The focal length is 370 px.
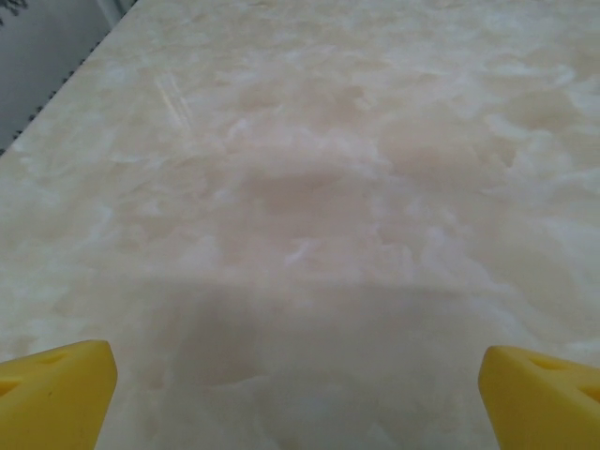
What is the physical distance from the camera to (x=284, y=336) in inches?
6.07

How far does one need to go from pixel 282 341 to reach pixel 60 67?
0.37 m

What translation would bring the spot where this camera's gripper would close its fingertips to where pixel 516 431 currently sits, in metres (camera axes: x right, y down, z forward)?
(0.048, 0.011, -0.013)

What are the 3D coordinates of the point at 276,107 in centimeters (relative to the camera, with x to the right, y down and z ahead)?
(-1.2, -8.1, 24.6)

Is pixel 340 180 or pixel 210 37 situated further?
pixel 210 37

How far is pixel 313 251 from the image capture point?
176mm

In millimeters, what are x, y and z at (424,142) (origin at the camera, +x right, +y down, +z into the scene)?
(74, -49, 207)

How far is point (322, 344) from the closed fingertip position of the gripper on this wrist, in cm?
5.8

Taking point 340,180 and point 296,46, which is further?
point 296,46

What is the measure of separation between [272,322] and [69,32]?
15.11 inches

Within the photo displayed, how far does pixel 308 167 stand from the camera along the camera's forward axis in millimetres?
209

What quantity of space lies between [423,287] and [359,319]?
31mm

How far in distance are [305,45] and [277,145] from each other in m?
0.12

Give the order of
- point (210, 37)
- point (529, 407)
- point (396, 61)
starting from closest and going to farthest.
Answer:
point (529, 407) → point (396, 61) → point (210, 37)

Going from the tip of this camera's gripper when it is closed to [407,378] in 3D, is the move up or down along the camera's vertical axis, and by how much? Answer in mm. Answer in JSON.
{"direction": "down", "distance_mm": 22}

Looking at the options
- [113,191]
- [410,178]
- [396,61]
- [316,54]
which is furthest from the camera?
[316,54]

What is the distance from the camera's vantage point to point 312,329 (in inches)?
6.06

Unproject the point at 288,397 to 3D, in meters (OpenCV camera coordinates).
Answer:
(-0.002, 0.064, 0.140)

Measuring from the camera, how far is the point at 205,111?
256 millimetres

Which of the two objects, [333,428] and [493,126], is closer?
[333,428]

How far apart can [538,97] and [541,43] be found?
0.198 ft

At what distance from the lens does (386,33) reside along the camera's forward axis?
280 mm

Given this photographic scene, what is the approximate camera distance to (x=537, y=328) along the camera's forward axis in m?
0.14

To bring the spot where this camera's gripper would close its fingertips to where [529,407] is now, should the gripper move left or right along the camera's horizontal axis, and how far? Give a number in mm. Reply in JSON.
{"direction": "right", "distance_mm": 49}

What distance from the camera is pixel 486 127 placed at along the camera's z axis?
207 mm

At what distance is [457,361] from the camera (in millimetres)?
138

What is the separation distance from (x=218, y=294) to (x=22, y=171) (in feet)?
0.60
